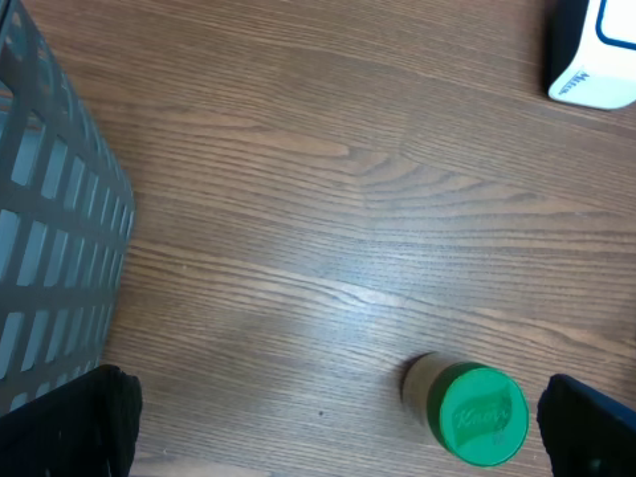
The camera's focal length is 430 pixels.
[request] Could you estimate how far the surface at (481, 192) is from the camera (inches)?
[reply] 15.7 in from the camera.
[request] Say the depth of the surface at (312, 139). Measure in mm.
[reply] Approximately 391 mm.
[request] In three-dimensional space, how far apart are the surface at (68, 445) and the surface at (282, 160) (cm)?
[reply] 32.6 cm
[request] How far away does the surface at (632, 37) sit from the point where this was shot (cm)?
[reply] 36.1 cm or so.
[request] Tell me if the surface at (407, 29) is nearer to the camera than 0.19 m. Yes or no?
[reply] no
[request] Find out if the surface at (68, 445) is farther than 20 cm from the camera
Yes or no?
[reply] no
